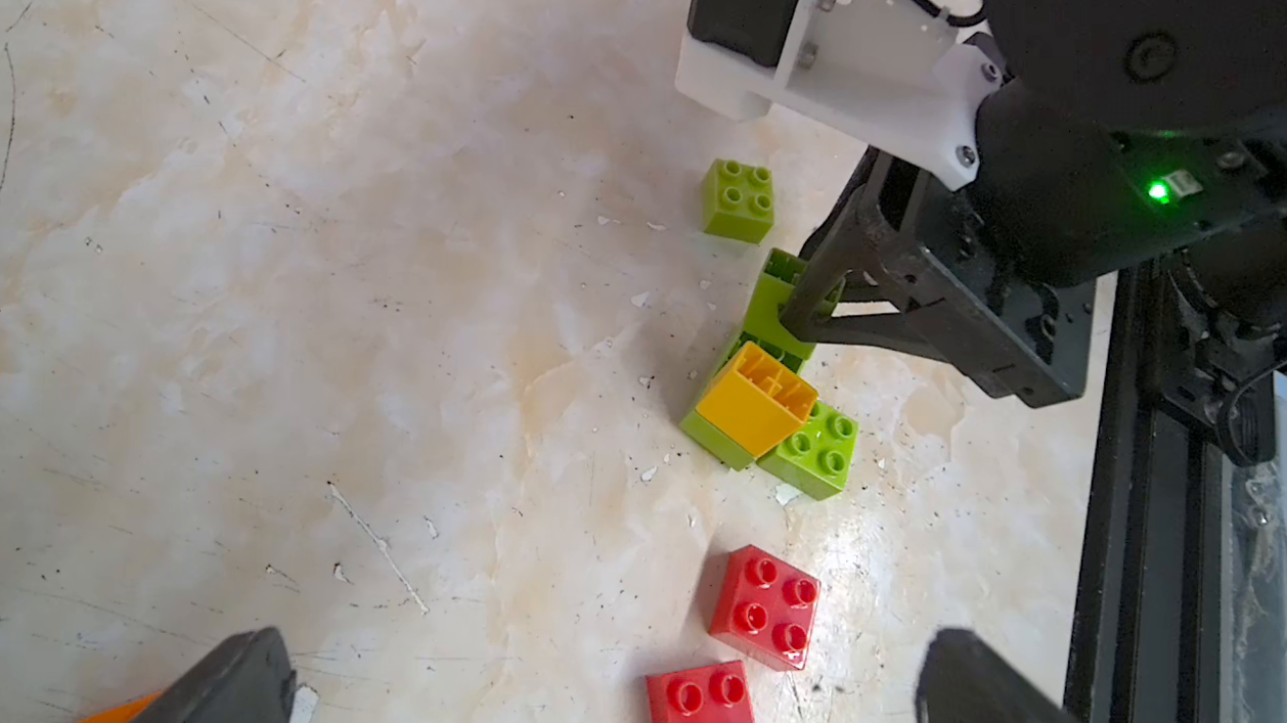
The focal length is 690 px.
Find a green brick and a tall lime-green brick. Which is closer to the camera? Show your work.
Green brick: pixel (812, 460), depth ≈ 28.7 cm
Tall lime-green brick: pixel (738, 192), depth ≈ 34.1 cm
Compare the depths: 28.7 < 34.1
Closer to the camera: green brick
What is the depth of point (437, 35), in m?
0.374
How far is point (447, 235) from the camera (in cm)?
31.9
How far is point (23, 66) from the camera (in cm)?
30.9
